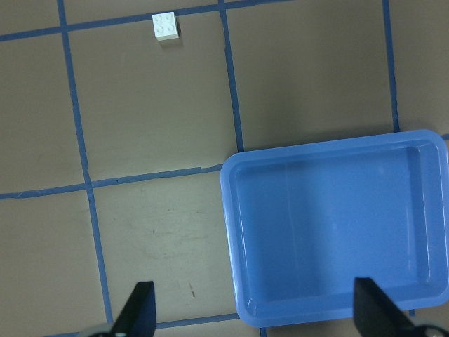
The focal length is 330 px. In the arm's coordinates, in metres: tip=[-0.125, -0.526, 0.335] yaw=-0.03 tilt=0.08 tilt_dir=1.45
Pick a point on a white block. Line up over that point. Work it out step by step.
White block: at (164, 21)
Going straight down, the gripper lands at: (235, 199)
Gap right in the image ≈ -0.098 m
Gap up in the image ≈ 0.261 m
Image right, in the arm's axes = (cos(yaw), sin(yaw)) = (cos(-0.03), sin(-0.03)) = (1.000, -0.030)
Image up, in the arm's axes = (-sin(yaw), cos(yaw)) = (0.030, 1.000)
Move = gap right * image right + gap up * image up = -0.098 * (1.000, -0.030) + 0.261 * (0.030, 1.000) = (-0.090, 0.264) m
Goal = tip + move = (-0.125, -0.526) + (-0.090, 0.264) = (-0.215, -0.262) m
Distance to move = sqrt((-0.090)^2 + 0.264^2) = 0.279 m
Lined up already (within 0.02 m)? 0.279 >= 0.02, so no
